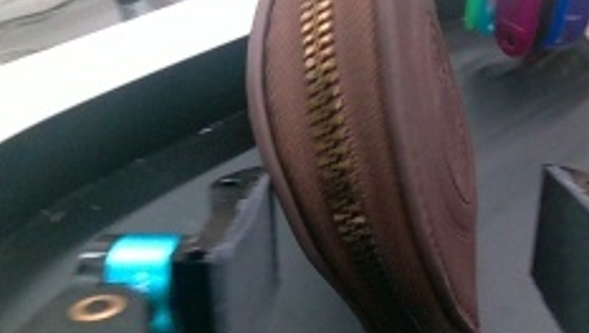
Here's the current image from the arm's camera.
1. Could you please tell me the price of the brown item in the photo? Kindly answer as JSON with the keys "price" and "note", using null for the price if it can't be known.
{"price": null, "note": "The price can't be told from the photo."}
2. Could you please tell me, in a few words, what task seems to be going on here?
Picking up or handling a pouch
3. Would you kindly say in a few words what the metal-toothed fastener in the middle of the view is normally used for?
Opening and closing something
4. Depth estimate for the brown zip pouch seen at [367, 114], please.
0.079 m.
